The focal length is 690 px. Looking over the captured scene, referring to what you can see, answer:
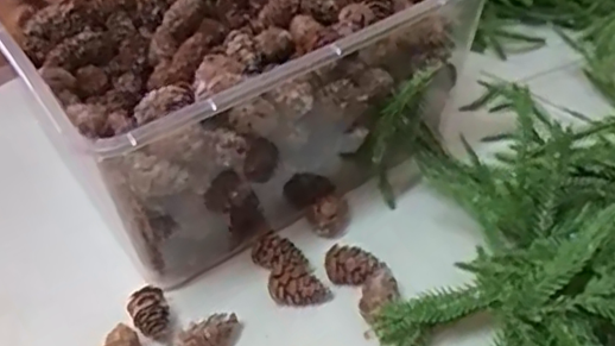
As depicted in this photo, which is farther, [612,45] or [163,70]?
[612,45]

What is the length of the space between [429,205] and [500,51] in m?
0.200

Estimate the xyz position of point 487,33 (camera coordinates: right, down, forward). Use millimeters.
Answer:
(157, -122, 612)

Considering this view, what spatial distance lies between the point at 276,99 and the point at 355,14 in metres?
0.090

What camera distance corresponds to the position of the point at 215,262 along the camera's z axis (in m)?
0.452

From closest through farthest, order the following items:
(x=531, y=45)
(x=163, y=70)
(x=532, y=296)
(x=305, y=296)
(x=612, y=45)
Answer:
(x=532, y=296), (x=305, y=296), (x=163, y=70), (x=612, y=45), (x=531, y=45)

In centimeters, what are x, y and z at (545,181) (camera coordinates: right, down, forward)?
(14.5, 0.4, 43.6)

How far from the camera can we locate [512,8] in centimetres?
62.0

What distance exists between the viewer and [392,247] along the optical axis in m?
0.479

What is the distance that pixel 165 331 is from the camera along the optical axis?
0.409m

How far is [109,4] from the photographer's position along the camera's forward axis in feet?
1.705

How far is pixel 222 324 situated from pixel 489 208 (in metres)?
0.174

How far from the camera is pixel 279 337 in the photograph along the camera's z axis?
0.420 meters

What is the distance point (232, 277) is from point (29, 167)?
0.776 ft

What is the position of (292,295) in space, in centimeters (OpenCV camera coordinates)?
(-0.9, 7.3, 42.2)

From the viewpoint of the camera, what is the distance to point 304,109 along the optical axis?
1.334ft

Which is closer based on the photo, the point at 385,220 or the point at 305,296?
the point at 305,296

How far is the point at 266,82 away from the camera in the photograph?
36.1cm

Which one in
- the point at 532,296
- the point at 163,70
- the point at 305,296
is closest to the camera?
the point at 532,296

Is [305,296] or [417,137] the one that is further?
[417,137]

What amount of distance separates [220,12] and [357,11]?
10.8cm

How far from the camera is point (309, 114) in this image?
16.48 inches

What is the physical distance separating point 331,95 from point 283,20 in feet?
0.286
